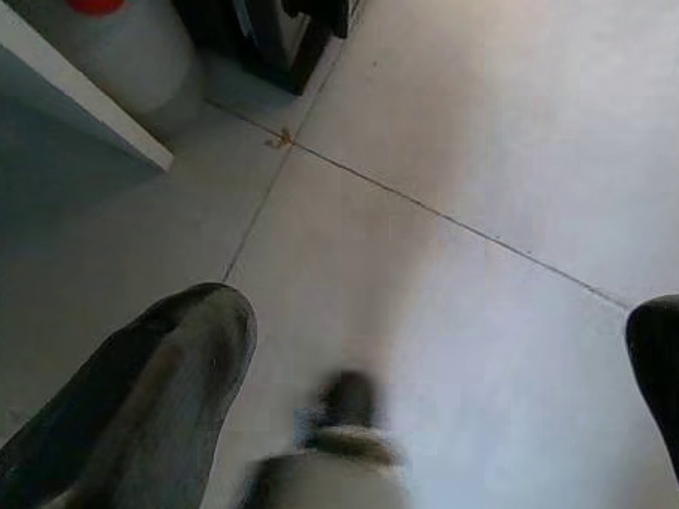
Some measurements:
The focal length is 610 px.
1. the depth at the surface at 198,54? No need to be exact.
roughly 25 inches
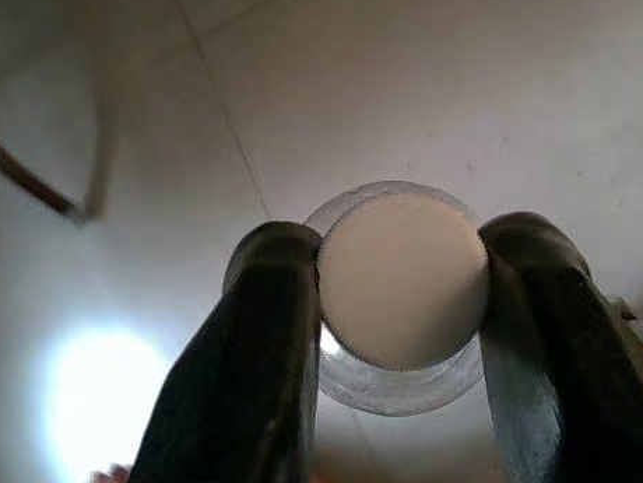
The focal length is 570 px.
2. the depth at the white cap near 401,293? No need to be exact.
roughly 3 inches
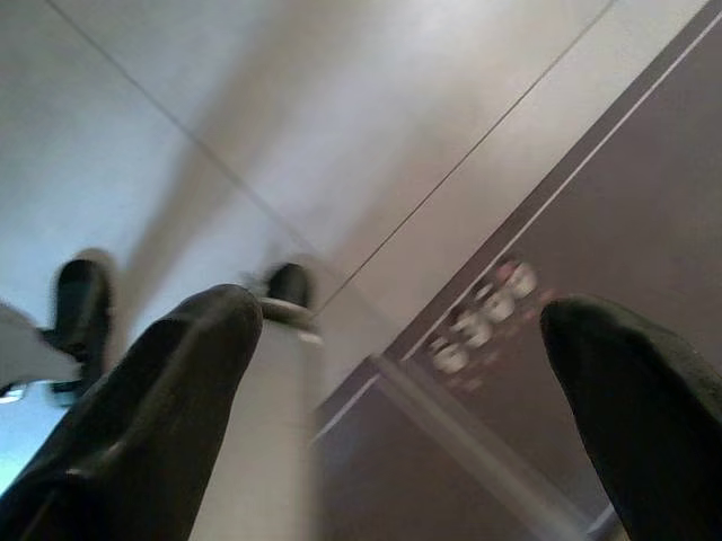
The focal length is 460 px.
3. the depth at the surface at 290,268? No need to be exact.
roughly 25 inches
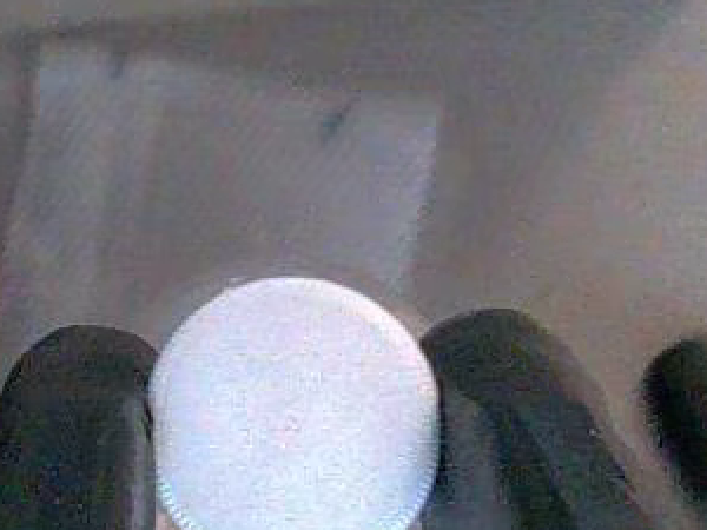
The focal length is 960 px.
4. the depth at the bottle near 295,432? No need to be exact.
roughly 4 inches
